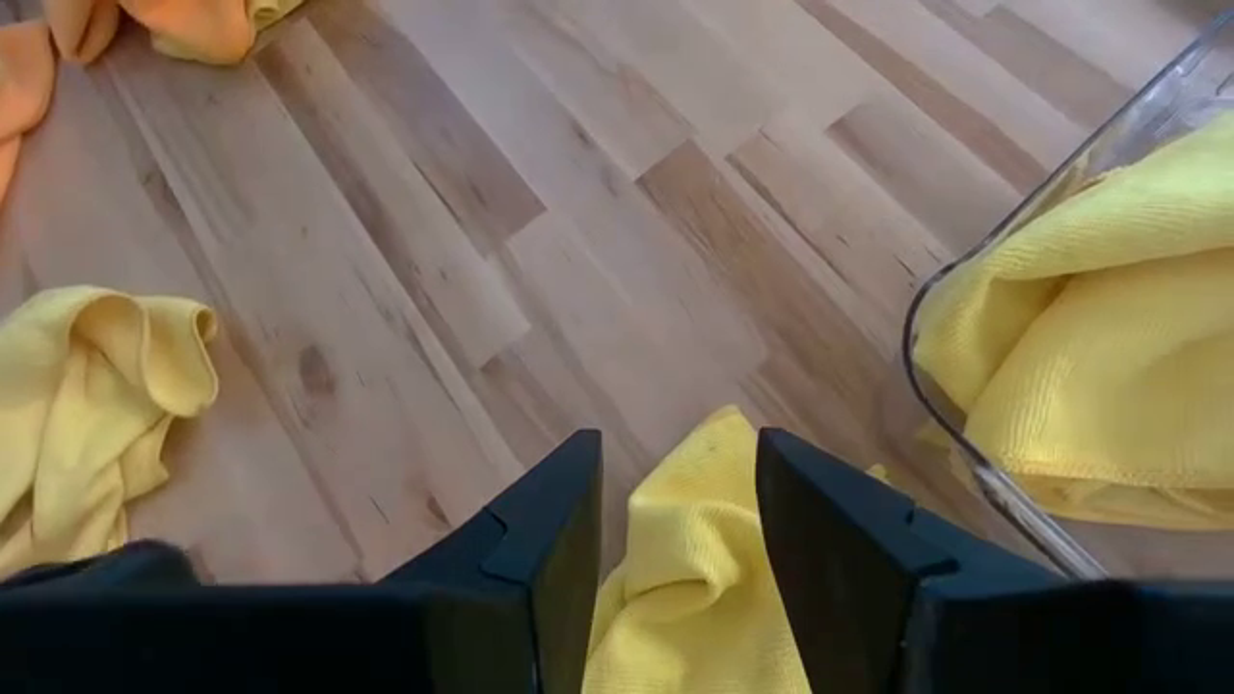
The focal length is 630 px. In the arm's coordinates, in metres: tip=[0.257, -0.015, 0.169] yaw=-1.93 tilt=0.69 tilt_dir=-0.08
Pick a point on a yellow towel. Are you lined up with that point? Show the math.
Yellow towel: pixel (712, 453)
Where the gripper would land if lowered vertically: (737, 502)
Error right in the picture ≈ -0.011 m
Error up in the picture ≈ 0.021 m
Picture right, in the arm's axes = (cos(yaw), sin(yaw)) = (cos(-1.93), sin(-1.93)) = (-0.352, -0.936)
Picture up, in the arm's axes = (-sin(yaw), cos(yaw)) = (0.936, -0.352)
Move = error right × picture right + error up × picture up = -0.011 × (-0.352, -0.936) + 0.021 × (0.936, -0.352) = (0.024, 0.003) m
Goal = tip + move = (0.257, -0.015) + (0.024, 0.003) = (0.281, -0.012) m
Length of the move = √(0.024² + 0.003²) = 0.024 m
Lined up (within 0.02 m)? 0.024 ≥ 0.02, so no
